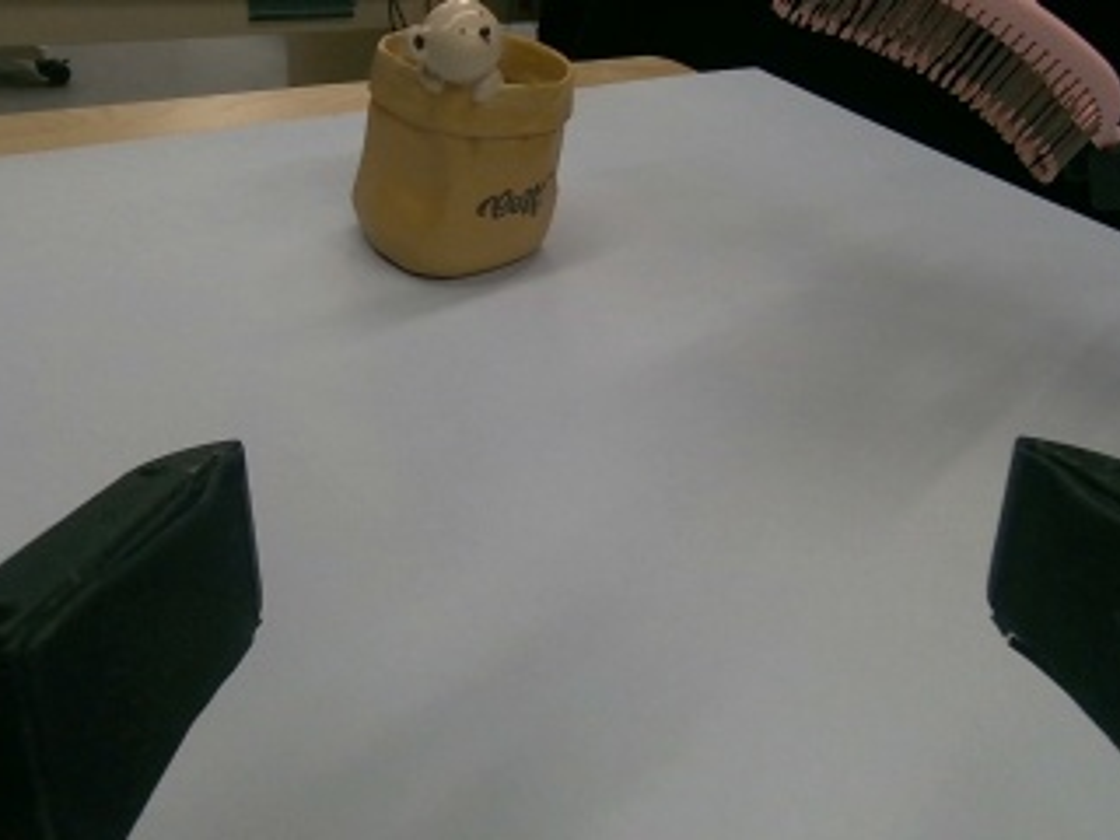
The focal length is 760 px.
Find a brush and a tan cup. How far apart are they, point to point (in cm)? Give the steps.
Brush: at (988, 47), depth ≈ 24.9 cm
Tan cup: at (456, 173), depth ≈ 28.0 cm
Difference in the image plane ≈ 18.2 cm
Depth difference = 28.0 − 24.9 = 3.1 cm
Distance = √(difference in the image plane² + depth difference²) = √(18.2² + 3.1²) = 18.5 cm
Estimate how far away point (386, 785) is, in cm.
15.8
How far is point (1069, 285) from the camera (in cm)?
41.5
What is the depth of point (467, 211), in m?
0.29
